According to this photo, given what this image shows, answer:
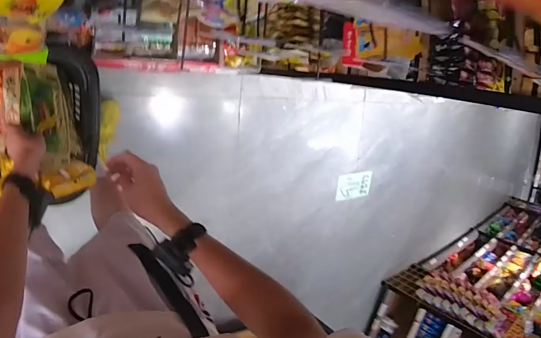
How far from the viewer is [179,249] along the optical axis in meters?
0.540

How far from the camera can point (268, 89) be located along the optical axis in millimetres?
1661

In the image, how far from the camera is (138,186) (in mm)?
571

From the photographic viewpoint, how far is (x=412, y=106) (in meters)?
2.236

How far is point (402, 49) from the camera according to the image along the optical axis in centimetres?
80.7

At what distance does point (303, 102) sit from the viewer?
179.3 cm

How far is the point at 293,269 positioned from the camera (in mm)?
2140

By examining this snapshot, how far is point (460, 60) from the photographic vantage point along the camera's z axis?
30.83 inches

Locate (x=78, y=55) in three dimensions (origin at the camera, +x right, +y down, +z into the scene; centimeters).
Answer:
(-44.8, -26.6, 79.3)

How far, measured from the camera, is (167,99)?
54.18 inches
